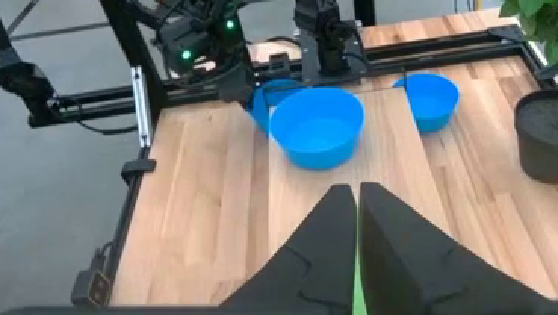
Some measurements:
The bright blue round plastic bowl located at (319, 117) is roughly 0.111 m across.
